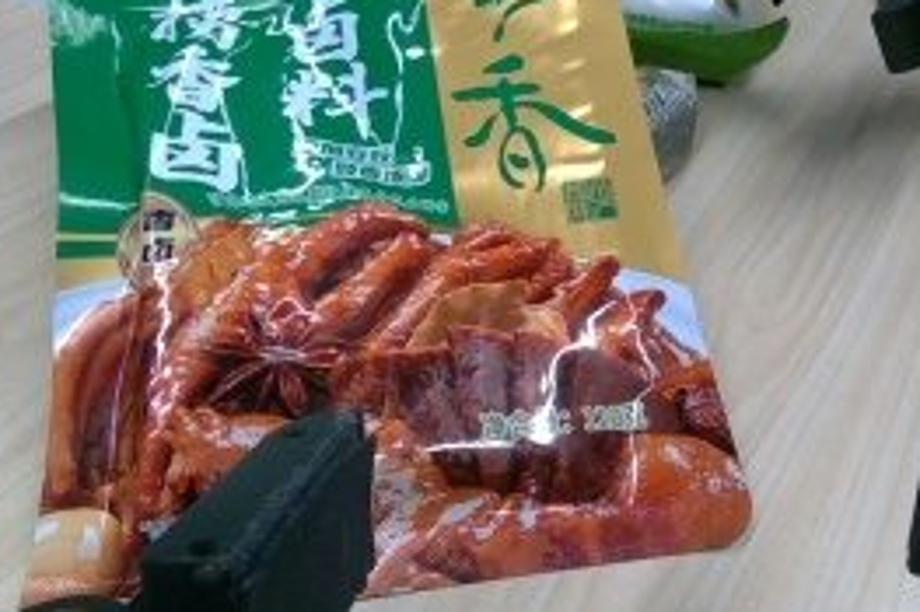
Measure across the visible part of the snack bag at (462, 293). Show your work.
Actual span ≈ 15.7 cm
Edges: (57, 293), (687, 293)
Span in the image = 687 - 57 = 630 px
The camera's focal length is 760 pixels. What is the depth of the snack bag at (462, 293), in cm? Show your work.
Depth = focal length × actual span / span in the image = 760 × 15.7 / 630 = 18.9 cm
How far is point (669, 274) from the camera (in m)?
0.21
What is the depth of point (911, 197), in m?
0.28
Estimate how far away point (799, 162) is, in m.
0.29
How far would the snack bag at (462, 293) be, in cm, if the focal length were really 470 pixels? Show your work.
Depth = focal length × actual span / span in the image = 470 × 15.7 / 630 = 11.7 cm
